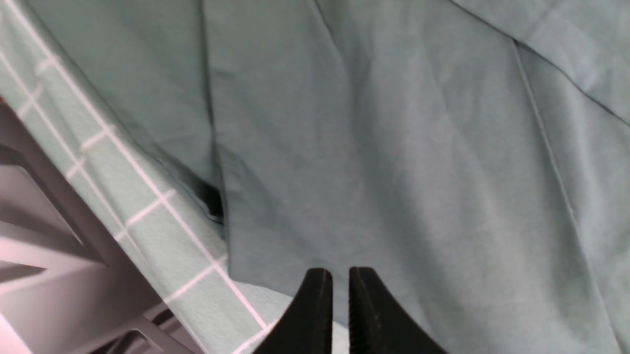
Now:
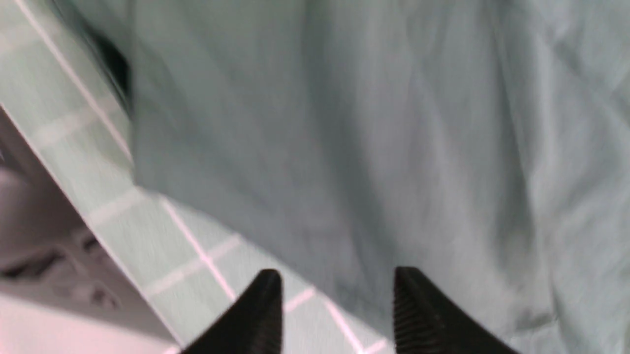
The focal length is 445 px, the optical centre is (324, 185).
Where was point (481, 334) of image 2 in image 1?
on the gripper
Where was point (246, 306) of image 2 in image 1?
on the gripper
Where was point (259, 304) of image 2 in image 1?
on the gripper
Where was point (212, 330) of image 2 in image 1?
on the gripper
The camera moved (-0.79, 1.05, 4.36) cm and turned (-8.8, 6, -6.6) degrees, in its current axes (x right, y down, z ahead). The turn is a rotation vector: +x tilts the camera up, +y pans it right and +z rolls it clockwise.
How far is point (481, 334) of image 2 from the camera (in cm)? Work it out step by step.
Match in image 1: it moves with the camera, so can't triangulate
Depth by eye ≈ 8.2 cm
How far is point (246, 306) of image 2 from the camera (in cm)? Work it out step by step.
Match in image 1: it moves with the camera, so can't triangulate
Depth by eye ≈ 9.3 cm
